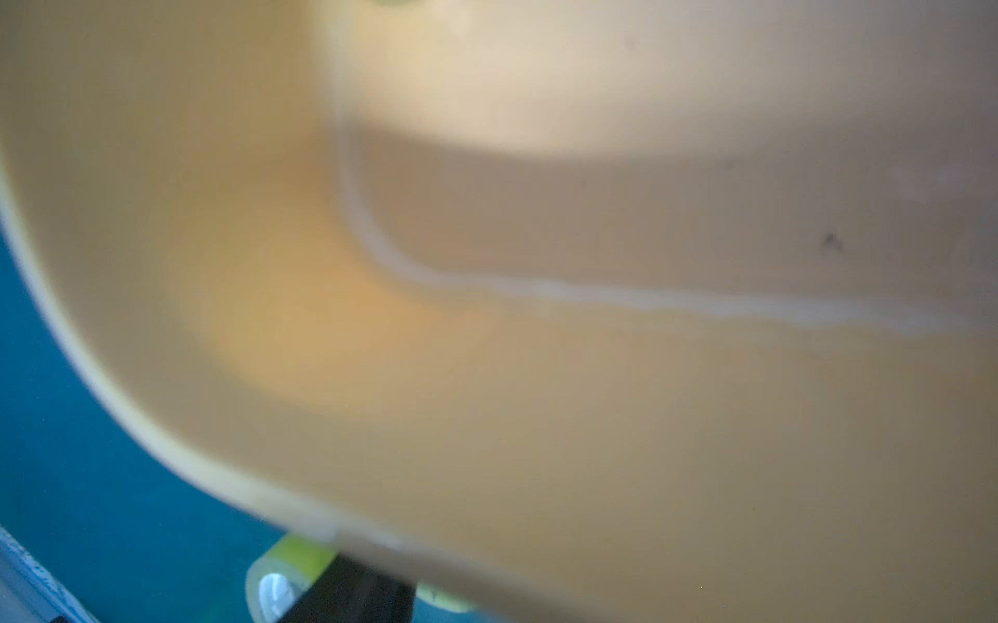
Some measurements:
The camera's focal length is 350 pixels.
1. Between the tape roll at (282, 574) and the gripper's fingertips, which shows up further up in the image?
In the image, the gripper's fingertips appear further up.
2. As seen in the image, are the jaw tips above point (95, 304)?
No.
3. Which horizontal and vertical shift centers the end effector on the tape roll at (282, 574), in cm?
About 8.0 centimeters left and 5.4 centimeters down.
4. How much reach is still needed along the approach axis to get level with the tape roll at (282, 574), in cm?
The tape roll at (282, 574) is 1.0 centimeters ahead.
